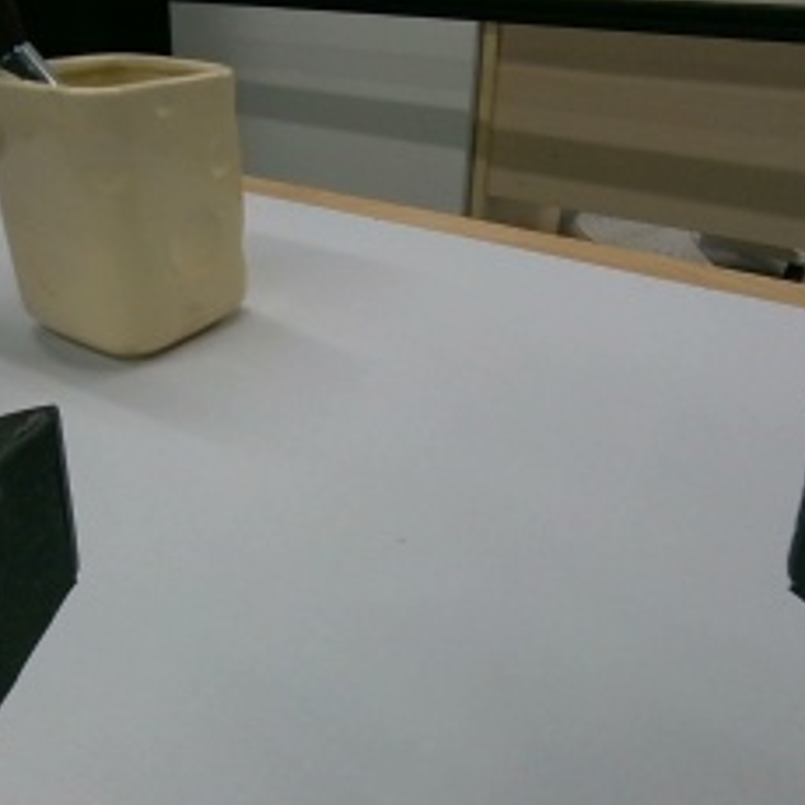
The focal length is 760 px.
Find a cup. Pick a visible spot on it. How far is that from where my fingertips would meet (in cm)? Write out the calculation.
Where the fingertips would meet: at (423, 428), depth: about 11.2 cm
Cup: at (113, 148), depth: about 27.1 cm
Forward = object depth - fingertip depth = 27.1 - 11.2 = 15.9 cm
Right of the fingertips: about -9.8 cm
Down from the fingertips: about -9.1 cm
Distance = sqrt(forward^2 + right^2 + down^2) = sqrt(15.9^2 + (-9.8)^2 + (-9.1)^2) = 20.8 cm
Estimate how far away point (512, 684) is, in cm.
18.4
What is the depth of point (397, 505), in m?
0.242
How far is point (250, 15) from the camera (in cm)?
168.1
